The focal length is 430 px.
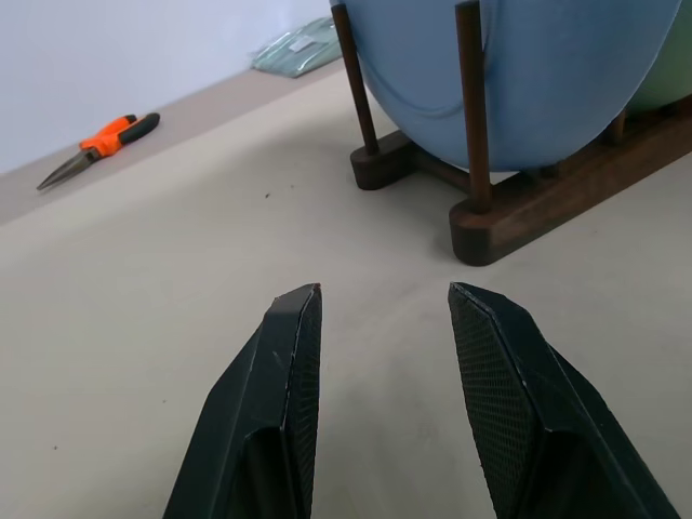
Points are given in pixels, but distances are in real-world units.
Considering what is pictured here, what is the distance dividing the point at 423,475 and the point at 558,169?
0.139m

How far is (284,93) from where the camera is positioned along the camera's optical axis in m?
0.461

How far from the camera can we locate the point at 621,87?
0.433ft

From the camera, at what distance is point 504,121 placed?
5.99 inches

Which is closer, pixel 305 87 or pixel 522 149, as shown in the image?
pixel 522 149

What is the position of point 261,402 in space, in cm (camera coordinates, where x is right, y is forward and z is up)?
(-1.2, 6.4, -2.1)

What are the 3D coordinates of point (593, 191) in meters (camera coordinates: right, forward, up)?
(0.108, 0.187, 0.031)

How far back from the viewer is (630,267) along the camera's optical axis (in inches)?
6.10

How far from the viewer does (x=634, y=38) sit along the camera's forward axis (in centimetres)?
11.8

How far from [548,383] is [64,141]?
621 millimetres

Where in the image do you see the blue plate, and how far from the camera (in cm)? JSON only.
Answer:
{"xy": [540, 76], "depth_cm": 13.3}

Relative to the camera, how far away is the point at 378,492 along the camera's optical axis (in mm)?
113

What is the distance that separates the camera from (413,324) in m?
0.160

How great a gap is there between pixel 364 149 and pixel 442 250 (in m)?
0.092

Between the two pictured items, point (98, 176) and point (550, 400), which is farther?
point (98, 176)

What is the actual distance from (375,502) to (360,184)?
7.07 inches

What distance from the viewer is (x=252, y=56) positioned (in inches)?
23.76

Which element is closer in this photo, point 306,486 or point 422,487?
point 306,486
